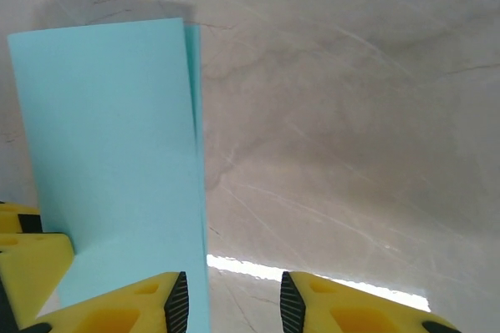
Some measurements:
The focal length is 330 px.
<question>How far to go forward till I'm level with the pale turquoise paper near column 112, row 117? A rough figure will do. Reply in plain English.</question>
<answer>Projected onto the approach axis, the distance from the fingertips to the pale turquoise paper near column 112, row 117 comes to 3 inches.</answer>
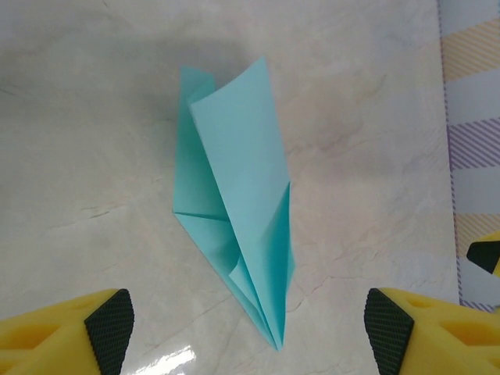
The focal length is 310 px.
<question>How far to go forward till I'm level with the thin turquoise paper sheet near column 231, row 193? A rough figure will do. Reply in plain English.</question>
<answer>Projected onto the approach axis, the distance from the fingertips to the thin turquoise paper sheet near column 231, row 193 comes to 3 inches.</answer>
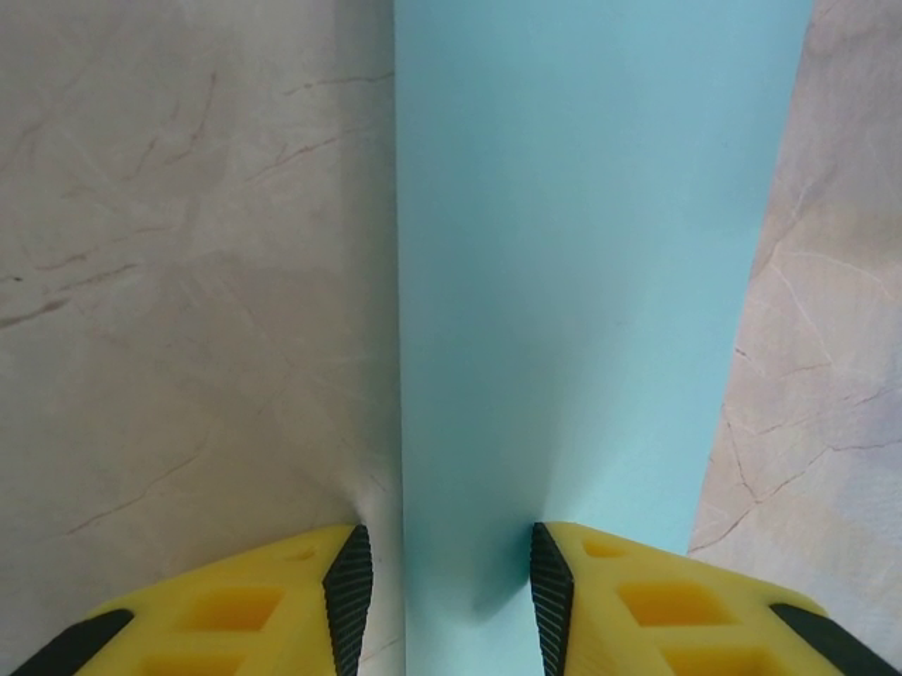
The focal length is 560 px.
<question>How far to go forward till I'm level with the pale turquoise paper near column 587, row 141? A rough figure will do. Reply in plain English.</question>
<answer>Projected onto the approach axis, the distance from the fingertips to the pale turquoise paper near column 587, row 141 comes to 1 inch.</answer>
